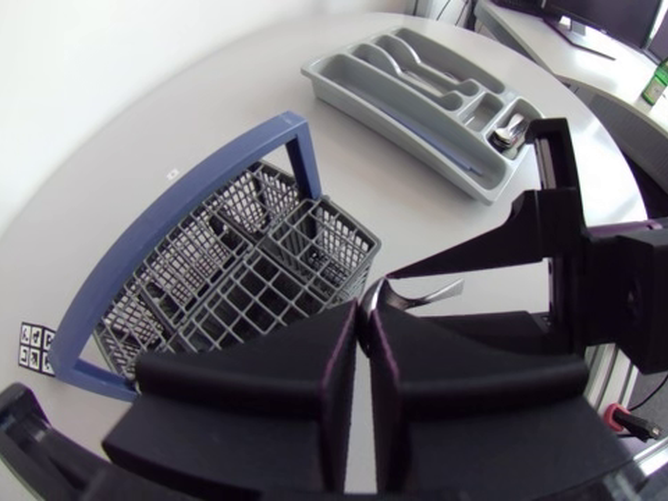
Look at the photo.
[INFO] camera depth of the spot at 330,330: 0.08 meters
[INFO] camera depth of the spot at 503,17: 0.76 meters
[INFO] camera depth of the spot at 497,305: 0.33 meters
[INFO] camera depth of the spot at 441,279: 0.35 meters
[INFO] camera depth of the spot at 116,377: 0.18 meters
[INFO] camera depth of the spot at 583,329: 0.10 meters
